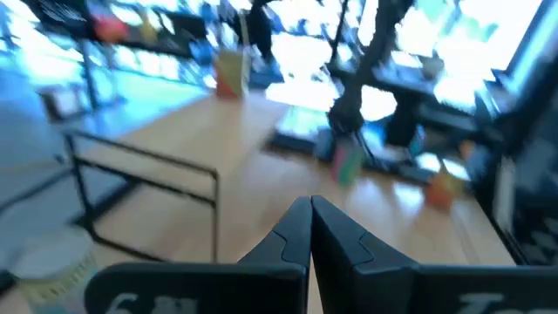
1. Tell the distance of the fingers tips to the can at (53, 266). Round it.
30 cm
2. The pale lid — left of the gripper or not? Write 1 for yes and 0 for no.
1
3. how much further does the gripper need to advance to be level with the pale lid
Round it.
15 cm
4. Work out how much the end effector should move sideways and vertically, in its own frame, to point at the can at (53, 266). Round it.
24 cm left, 14 cm down
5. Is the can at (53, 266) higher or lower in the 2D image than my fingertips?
lower
